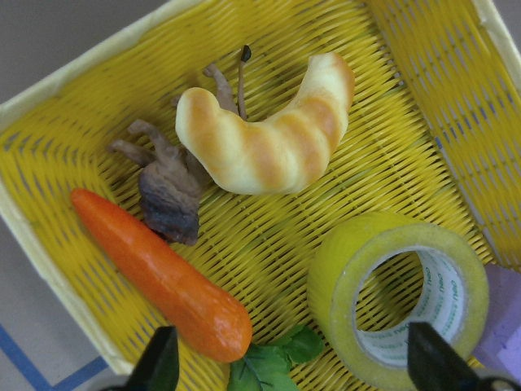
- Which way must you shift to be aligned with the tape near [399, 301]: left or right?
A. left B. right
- B
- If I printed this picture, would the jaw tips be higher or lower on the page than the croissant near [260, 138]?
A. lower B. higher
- A
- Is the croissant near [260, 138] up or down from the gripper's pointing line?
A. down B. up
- B
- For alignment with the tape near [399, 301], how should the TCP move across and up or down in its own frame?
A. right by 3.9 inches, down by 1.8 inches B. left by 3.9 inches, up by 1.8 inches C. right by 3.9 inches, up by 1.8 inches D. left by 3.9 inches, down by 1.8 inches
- A
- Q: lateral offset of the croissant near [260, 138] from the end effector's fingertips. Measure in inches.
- Left by 0.5 inches.
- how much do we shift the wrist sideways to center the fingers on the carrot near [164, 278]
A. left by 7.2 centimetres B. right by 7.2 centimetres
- A
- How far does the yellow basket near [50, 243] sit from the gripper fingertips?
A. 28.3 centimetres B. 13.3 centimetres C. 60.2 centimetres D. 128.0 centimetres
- B
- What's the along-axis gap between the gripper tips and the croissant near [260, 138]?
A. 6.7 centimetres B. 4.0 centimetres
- A
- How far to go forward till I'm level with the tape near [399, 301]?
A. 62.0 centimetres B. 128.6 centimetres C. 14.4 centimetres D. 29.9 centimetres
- C
